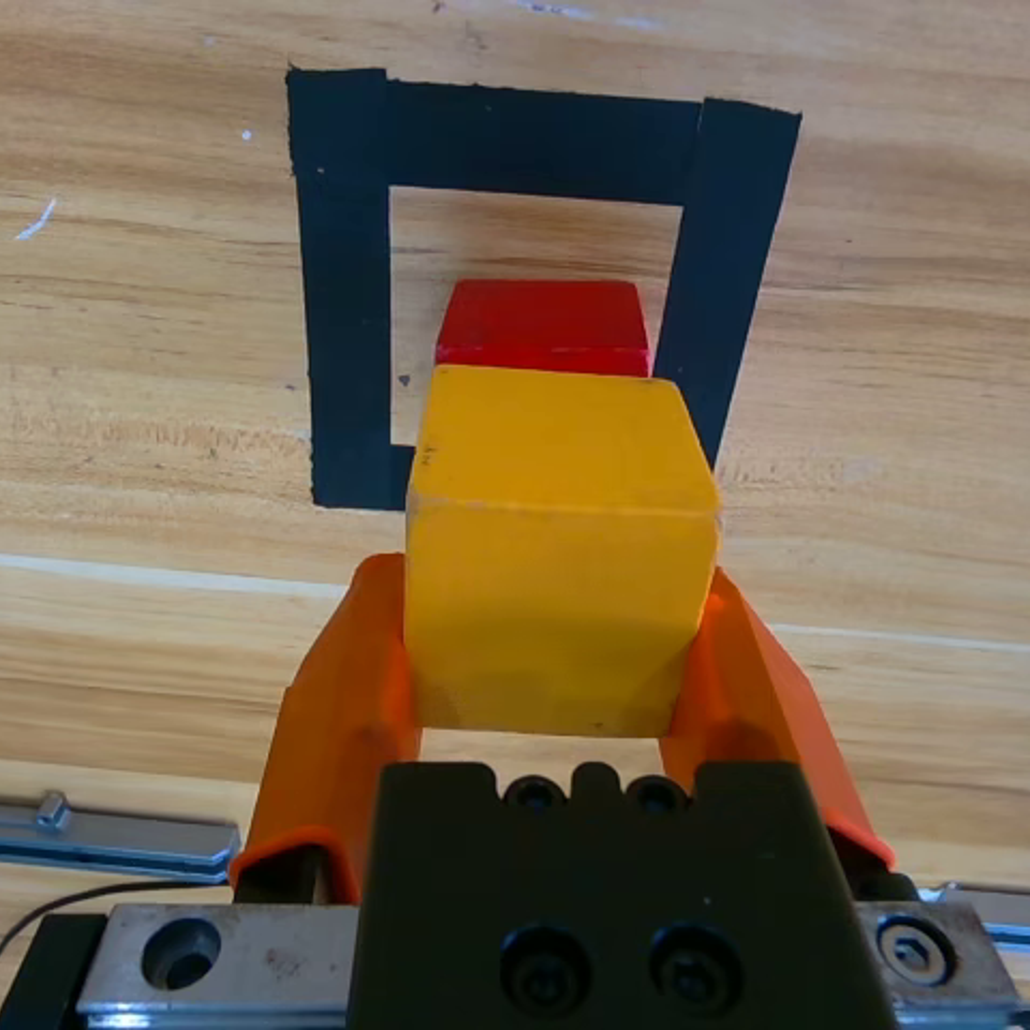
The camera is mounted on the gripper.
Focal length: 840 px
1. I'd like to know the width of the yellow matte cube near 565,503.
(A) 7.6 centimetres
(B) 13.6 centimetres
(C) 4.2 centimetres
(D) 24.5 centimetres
C
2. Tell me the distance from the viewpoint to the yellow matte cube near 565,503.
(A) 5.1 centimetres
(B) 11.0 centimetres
B
